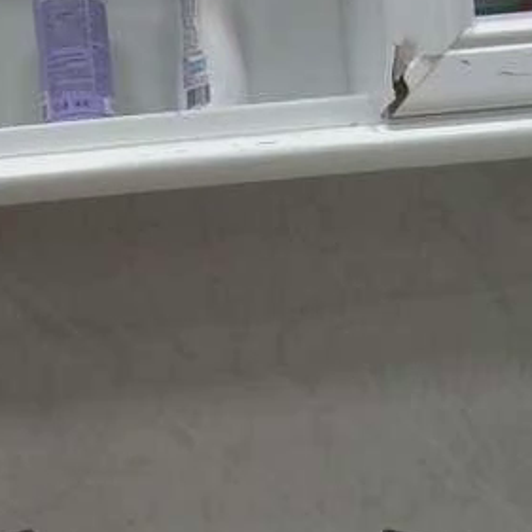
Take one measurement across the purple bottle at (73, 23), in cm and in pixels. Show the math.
True size ≈ 4.2 cm
Edge pixels: (37, 27), (106, 21)
Apparent size = √((106 − 37)² + (27 − 21)²) = 69 px
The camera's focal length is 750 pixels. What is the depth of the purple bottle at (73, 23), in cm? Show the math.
Distance = focal length × true size / apparent size = 750 × 4.2 / 69 = 45.7 cm
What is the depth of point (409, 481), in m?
0.529
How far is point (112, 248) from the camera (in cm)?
52.5
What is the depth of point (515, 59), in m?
0.401
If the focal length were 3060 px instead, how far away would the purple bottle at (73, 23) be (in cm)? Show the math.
Distance = focal length × true size / apparent size = 3060 × 4.2 / 69 = 186.3 cm
